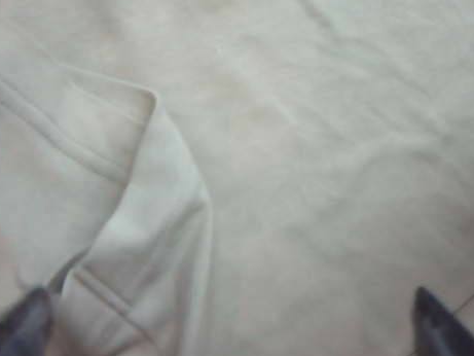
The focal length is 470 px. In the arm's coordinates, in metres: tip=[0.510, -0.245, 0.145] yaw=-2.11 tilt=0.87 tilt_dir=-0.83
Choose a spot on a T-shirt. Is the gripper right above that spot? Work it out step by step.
T-shirt: at (251, 104)
Where the gripper would land: (174, 287)
Offset right in the picture: about 0.028 m
Offset up in the picture: about 0.075 m
Picture right, in the arm's axes = (cos(yaw), sin(yaw)) = (cos(-2.11), sin(-2.11)) = (-0.513, -0.858)
Picture up, in the arm's axes = (-sin(yaw), cos(yaw)) = (0.858, -0.513)
Move = offset right * picture right + offset up * picture up = 0.028 * (-0.513, -0.858) + 0.075 * (0.858, -0.513) = (0.050, -0.062) m
Goal = tip + move = (0.510, -0.245) + (0.050, -0.062) = (0.560, -0.307) m
Length of the move = sqrt(0.050^2 + (-0.062)^2) = 0.080 m
Lined up (within 0.02 m)? 0.080 >= 0.02, so no
